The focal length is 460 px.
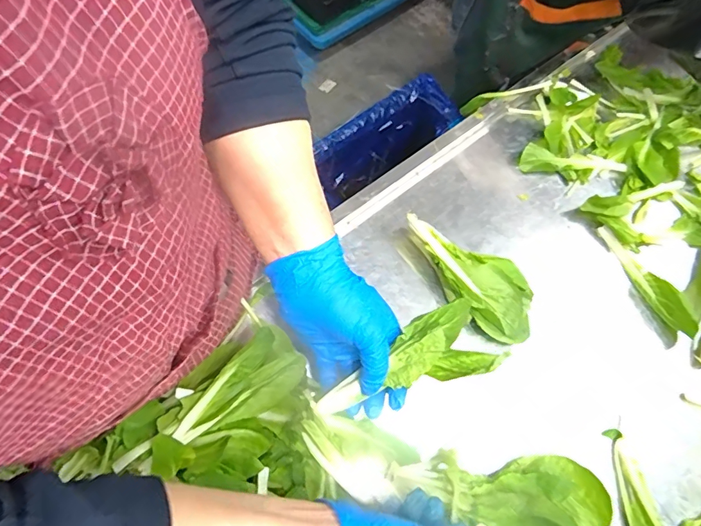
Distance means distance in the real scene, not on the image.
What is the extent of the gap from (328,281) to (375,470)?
23.2 cm

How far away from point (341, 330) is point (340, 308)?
1.9 cm

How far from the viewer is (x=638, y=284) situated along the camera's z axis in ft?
1.885

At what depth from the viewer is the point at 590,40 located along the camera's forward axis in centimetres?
71.2

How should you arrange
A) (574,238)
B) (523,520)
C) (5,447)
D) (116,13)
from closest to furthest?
(116,13) → (5,447) → (523,520) → (574,238)

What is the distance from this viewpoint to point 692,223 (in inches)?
24.05

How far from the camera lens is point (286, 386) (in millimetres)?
462

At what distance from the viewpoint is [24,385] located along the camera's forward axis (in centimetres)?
20.4

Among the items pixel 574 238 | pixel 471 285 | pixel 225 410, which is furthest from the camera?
pixel 574 238

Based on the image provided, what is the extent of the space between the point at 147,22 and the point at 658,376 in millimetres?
619

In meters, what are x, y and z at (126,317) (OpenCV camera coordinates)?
(-0.118, 0.029, 0.240)

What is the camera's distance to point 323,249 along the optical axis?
1.156ft

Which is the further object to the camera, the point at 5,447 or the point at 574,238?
the point at 574,238

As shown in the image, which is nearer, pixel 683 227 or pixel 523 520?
pixel 523 520

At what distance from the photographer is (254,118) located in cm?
33.4

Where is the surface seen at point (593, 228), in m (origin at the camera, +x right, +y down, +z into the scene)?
(0.322, -0.046, 0.607)

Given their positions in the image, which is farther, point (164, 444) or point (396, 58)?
point (396, 58)

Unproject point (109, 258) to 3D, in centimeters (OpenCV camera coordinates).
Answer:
(-11.1, -0.2, 21.2)

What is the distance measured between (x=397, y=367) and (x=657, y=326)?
385 millimetres

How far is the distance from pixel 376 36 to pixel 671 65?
1.373m

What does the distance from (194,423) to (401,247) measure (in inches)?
12.87

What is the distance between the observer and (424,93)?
0.948 metres

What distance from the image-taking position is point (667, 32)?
0.552 m
